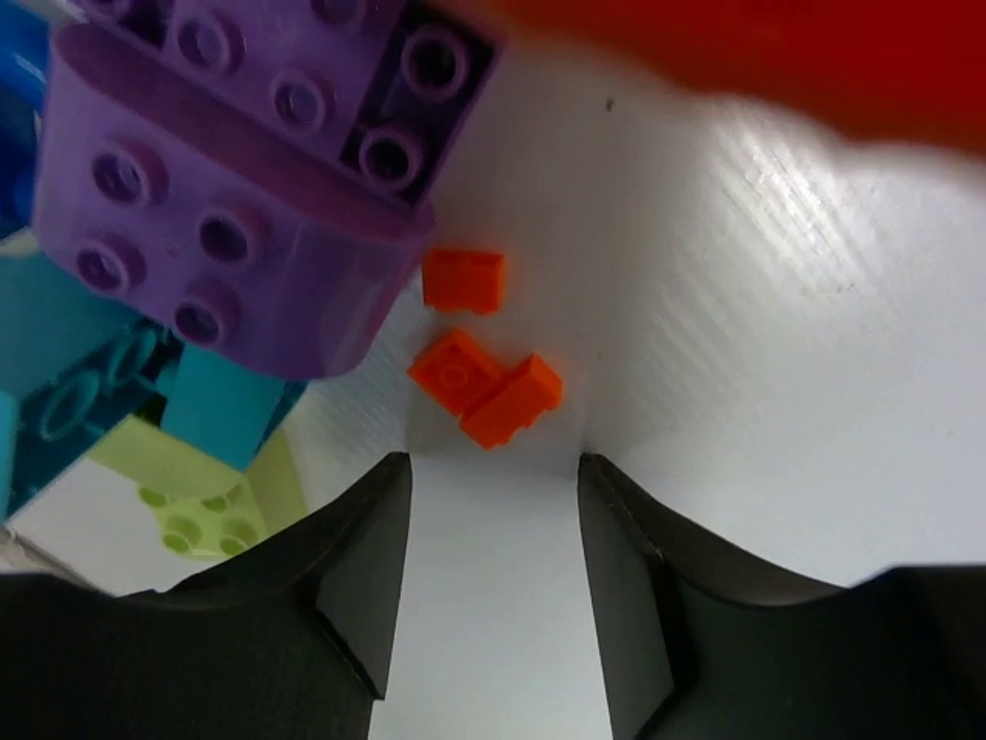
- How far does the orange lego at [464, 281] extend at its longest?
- My estimate is 1.7 centimeters.
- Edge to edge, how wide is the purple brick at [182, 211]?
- Around 3.4 centimeters across.
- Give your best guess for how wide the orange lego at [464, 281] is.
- 1.2 centimeters, roughly.
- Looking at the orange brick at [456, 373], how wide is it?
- Close to 1.6 centimeters.
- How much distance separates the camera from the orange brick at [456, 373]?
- Around 13.8 centimeters.
